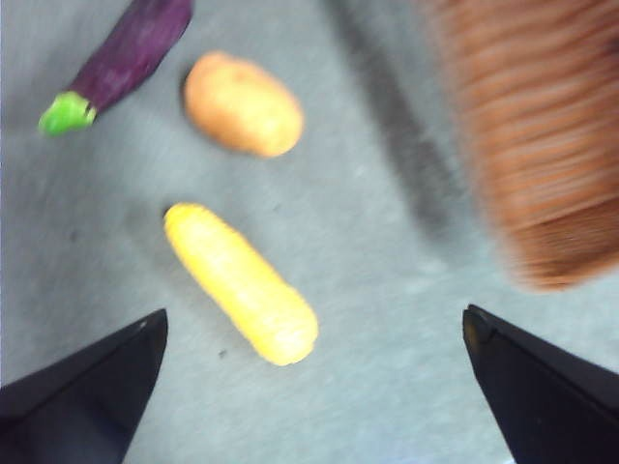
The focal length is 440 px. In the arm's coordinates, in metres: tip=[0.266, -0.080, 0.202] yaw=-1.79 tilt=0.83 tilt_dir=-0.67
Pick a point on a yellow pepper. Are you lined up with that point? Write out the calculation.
Yellow pepper: pixel (243, 282)
Where the gripper would land if it went straight down: (195, 369)
Offset right in the image ≈ 0.019 m
Offset up in the image ≈ 0.051 m
Image right, in the arm's axes = (cos(yaw), sin(yaw)) = (cos(-1.79), sin(-1.79)) = (-0.217, -0.976)
Image up, in the arm's axes = (-sin(yaw), cos(yaw)) = (0.976, -0.217)
Move = offset right · image right + offset up · image up = 0.019 · (-0.217, -0.976) + 0.051 · (0.976, -0.217) = (0.046, -0.030) m
Target = tip + move = (0.266, -0.080) + (0.046, -0.030) = (0.312, -0.110) m
Length of the move = √(0.046² + (-0.030)²) = 0.055 m
Lined up (within 0.02 m)? 0.055 ≥ 0.02, so no
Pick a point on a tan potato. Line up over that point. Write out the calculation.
Tan potato: pixel (243, 105)
Where the gripper would land if it went straight down: (195, 369)
Offset right in the image ≈ 0.008 m
Offset up in the image ≈ 0.177 m
Image right, in the arm's axes = (cos(yaw), sin(yaw)) = (cos(-1.79), sin(-1.79)) = (-0.217, -0.976)
Image up, in the arm's axes = (-sin(yaw), cos(yaw)) = (0.976, -0.217)
Move = offset right · image right + offset up · image up = 0.008 · (-0.217, -0.976) + 0.177 · (0.976, -0.217) = (0.171, -0.046) m
Target = tip + move = (0.266, -0.080) + (0.171, -0.046) = (0.437, -0.126) m
Length of the move = √(0.171² + (-0.046)²) = 0.177 m
Lined up to begin with (within 0.02 m)? 0.177 ≥ 0.02, so no
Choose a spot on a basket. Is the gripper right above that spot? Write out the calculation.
Basket: pixel (542, 135)
Where the gripper would land if it went straight down: (195, 369)
Offset right in the image ≈ 0.251 m
Offset up in the image ≈ 0.186 m
Image right, in the arm's axes = (cos(yaw), sin(yaw)) = (cos(-1.79), sin(-1.79)) = (-0.217, -0.976)
Image up, in the arm's axes = (-sin(yaw), cos(yaw)) = (0.976, -0.217)
Move = offset right · image right + offset up · image up = 0.251 · (-0.217, -0.976) + 0.186 · (0.976, -0.217) = (0.127, -0.285) m
Target = tip + move = (0.266, -0.080) + (0.127, -0.285) = (0.393, -0.365) m
Length of the move = √(0.127² + (-0.285)²) = 0.312 m
Lined up (within 0.02 m)? 0.312 ≥ 0.02, so no
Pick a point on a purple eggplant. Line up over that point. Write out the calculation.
Purple eggplant: pixel (127, 58)
Where the gripper would land if it went straight down: (195, 369)
Offset right in the image ≈ -0.072 m
Offset up in the image ≈ 0.206 m
Image right, in the arm's axes = (cos(yaw), sin(yaw)) = (cos(-1.79), sin(-1.79)) = (-0.217, -0.976)
Image up, in the arm's axes = (-sin(yaw), cos(yaw)) = (0.976, -0.217)
Move = offset right · image right + offset up · image up = -0.072 · (-0.217, -0.976) + 0.206 · (0.976, -0.217) = (0.217, 0.026) m
Target = tip + move = (0.266, -0.080) + (0.217, 0.026) = (0.483, -0.054) m
Length of the move = √(0.217² + 0.026²) = 0.219 m
Lined up to begin with (within 0.02 m)? 0.219 ≥ 0.02, so no
